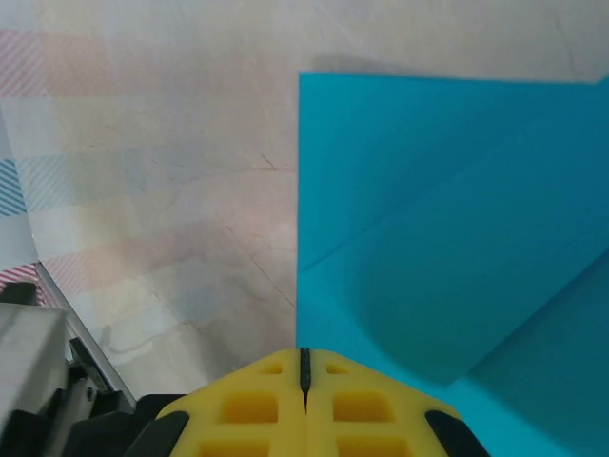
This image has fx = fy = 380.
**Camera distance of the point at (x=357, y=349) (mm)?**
114 mm

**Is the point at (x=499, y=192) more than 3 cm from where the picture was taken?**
yes

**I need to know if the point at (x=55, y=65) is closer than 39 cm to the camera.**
yes

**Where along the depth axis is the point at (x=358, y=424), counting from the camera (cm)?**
5.9 cm

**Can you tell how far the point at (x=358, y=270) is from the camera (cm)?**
10.6 cm

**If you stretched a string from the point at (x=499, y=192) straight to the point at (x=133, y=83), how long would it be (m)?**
0.176 m

